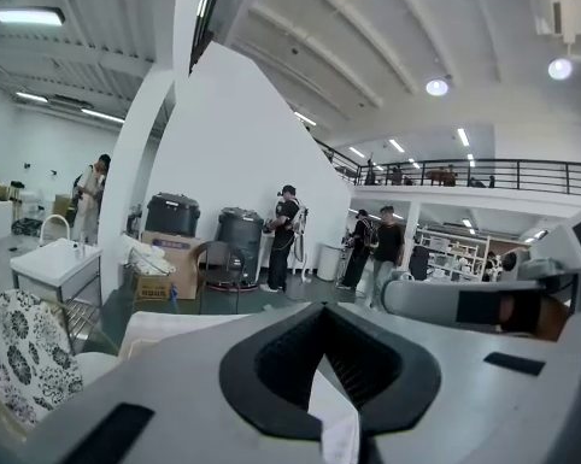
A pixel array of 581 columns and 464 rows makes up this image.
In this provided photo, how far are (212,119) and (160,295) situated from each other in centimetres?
235.3

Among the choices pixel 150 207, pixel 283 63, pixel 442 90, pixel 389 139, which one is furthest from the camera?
pixel 389 139

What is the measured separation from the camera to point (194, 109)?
2.16 m

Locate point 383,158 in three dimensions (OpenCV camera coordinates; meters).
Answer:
(4.523, -3.604, 7.723)

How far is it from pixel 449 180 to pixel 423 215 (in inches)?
120.03

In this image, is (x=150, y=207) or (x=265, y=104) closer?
(x=150, y=207)

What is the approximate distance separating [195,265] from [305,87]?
6.91 meters

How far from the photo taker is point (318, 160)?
3433mm

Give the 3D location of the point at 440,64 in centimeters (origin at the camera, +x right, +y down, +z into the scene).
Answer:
(385.2, -447.7, 265.4)

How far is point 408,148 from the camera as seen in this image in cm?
636.2

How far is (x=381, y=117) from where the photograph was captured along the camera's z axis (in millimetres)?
5337

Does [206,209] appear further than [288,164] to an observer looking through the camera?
No

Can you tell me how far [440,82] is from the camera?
2.35 m

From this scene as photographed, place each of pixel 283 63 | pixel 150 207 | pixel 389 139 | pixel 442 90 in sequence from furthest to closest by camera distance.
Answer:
pixel 389 139, pixel 283 63, pixel 442 90, pixel 150 207

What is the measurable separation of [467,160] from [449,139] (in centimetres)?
217.8

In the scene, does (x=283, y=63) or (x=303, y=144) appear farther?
(x=283, y=63)

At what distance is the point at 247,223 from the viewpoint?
2209 mm

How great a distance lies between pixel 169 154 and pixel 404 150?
835.0 cm

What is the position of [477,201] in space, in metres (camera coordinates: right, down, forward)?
(4.364, -0.630, 2.914)

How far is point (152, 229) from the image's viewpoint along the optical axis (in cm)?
172.4

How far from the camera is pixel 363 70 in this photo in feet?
13.38

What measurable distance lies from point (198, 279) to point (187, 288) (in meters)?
0.15

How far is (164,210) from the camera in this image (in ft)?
5.70
